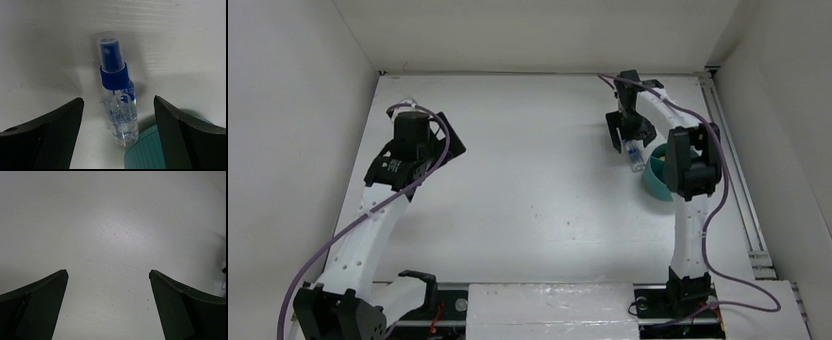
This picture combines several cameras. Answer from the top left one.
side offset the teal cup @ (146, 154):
right by 3.1 centimeters
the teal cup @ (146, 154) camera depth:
17.3 centimeters
